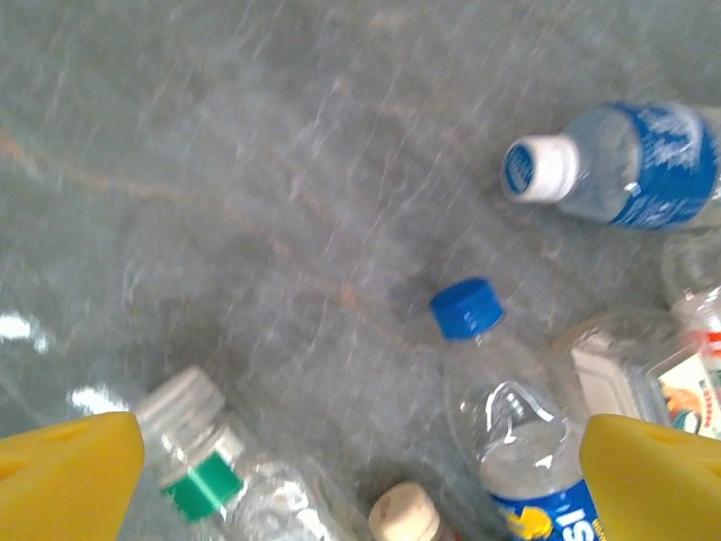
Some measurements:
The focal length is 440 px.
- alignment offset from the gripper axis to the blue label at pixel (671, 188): Right: 5.6 in / up: 0.7 in
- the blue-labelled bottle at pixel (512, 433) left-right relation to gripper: Right
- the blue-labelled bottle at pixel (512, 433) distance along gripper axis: 3.0 in
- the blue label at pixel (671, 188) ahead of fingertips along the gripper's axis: 5.2 in
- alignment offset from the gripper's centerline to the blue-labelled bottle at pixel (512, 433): Right: 2.6 in / down: 3.1 in
